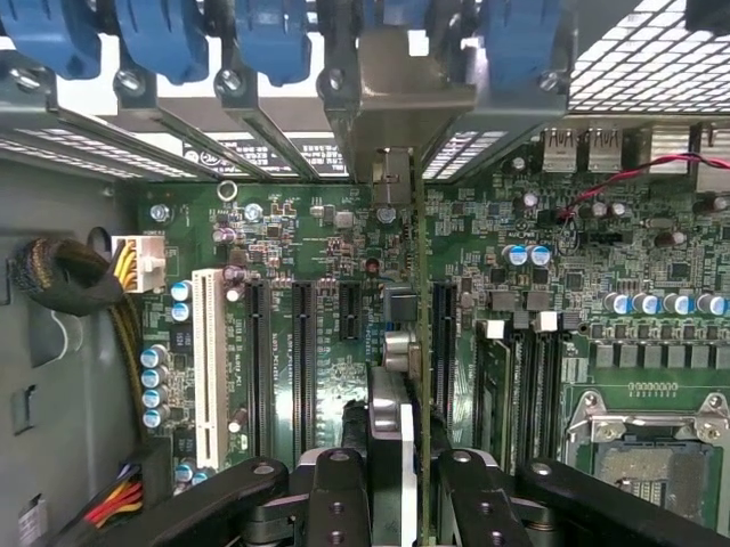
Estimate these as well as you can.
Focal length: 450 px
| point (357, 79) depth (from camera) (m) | 0.09 |
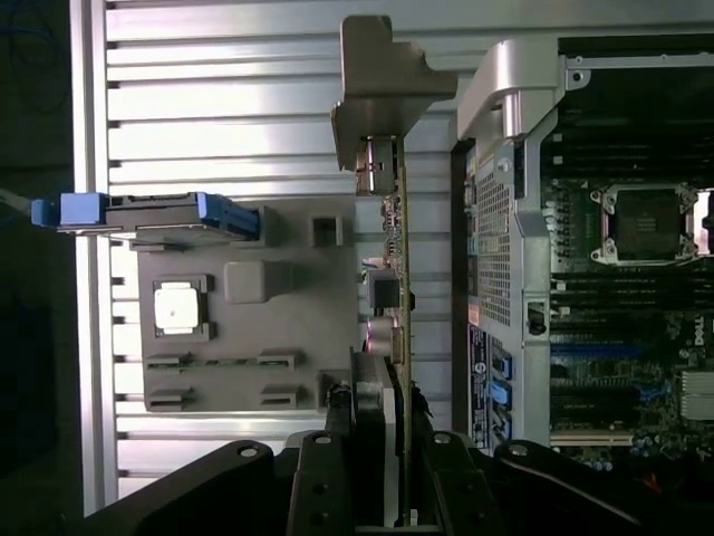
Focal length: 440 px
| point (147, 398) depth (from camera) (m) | 0.42 |
